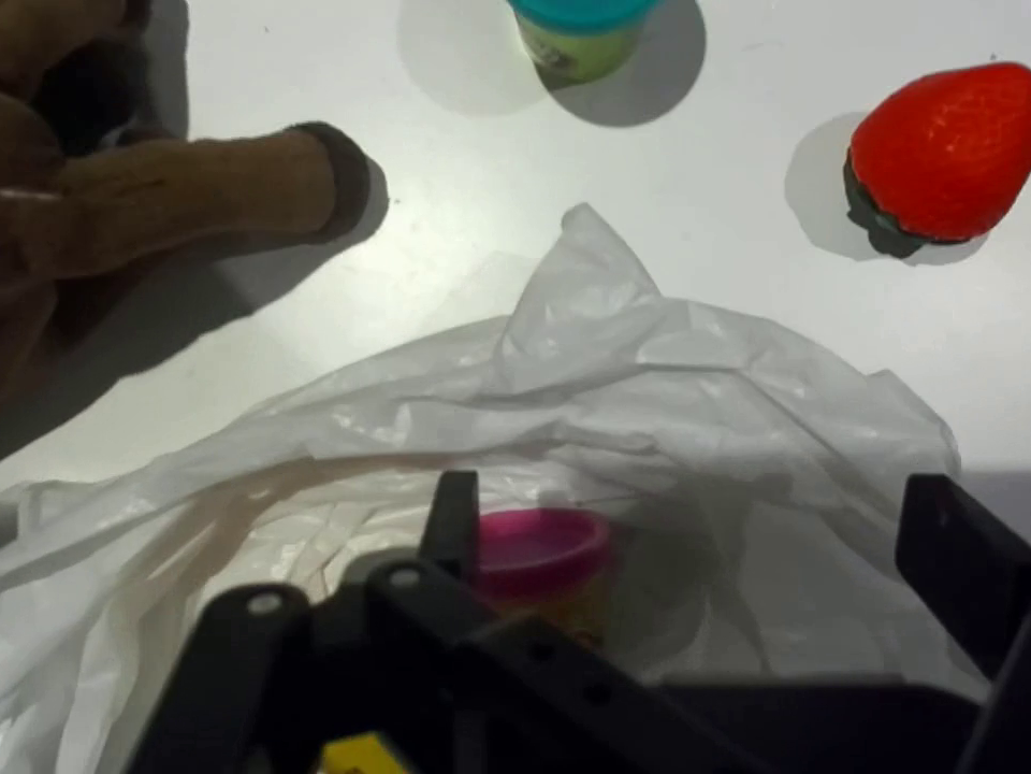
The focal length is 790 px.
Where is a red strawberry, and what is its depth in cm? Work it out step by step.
Position in the image: (954, 151)
Endpoints: (927, 74), (966, 242)
Apparent span = sqrt((966 - 927)**2 + (242 - 74)**2) = 172 px
Actual span ~ 4.5 cm
Depth = focal length * actual span / apparent span = 790 * 4.5 / 172 = 20.7 cm
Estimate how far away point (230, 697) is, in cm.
9.0
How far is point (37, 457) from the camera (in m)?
0.249
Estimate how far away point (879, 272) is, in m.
0.240
